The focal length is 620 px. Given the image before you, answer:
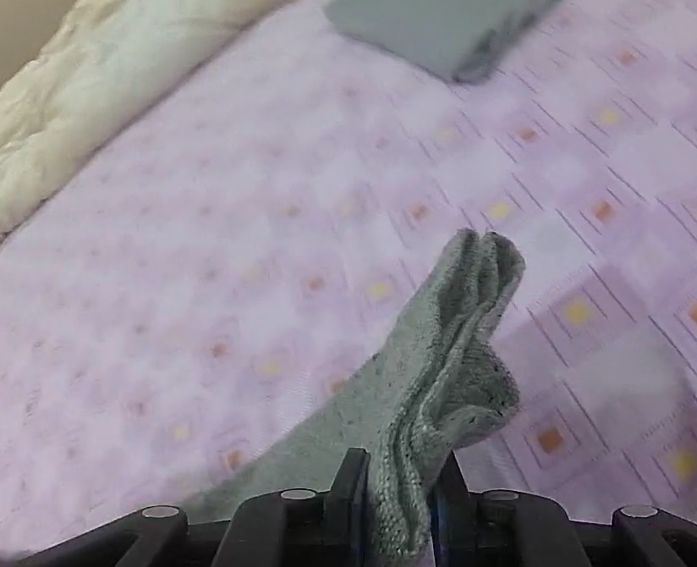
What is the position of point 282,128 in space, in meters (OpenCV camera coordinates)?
(-0.060, -0.141, 0.560)

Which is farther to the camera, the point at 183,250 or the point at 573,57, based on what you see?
the point at 183,250

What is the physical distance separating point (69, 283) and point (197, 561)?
64.0 centimetres

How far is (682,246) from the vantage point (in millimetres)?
265

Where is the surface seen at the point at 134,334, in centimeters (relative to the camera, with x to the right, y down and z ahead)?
(-17.9, 4.1, 50.3)

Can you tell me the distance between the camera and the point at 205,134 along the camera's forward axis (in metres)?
0.659

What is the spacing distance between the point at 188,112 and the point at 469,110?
1.410 ft

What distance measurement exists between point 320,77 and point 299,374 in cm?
33.1

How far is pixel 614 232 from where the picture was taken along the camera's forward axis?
29.4cm

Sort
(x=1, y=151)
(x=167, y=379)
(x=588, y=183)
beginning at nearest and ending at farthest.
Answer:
1. (x=588, y=183)
2. (x=167, y=379)
3. (x=1, y=151)

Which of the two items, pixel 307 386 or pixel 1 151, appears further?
pixel 1 151

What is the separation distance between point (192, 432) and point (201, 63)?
0.588 metres

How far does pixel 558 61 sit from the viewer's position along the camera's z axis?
39.9 cm

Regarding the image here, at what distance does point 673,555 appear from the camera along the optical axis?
68mm

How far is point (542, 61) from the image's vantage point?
0.409m

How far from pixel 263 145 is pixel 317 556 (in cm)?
50.6

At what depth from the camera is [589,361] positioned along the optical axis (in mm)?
259

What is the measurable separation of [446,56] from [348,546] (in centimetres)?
43.5

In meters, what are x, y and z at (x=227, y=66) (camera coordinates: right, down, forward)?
(-0.154, -0.272, 0.750)

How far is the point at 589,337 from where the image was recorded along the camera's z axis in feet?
0.876

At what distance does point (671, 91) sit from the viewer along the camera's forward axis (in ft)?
1.065

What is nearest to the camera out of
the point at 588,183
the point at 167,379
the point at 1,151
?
the point at 588,183
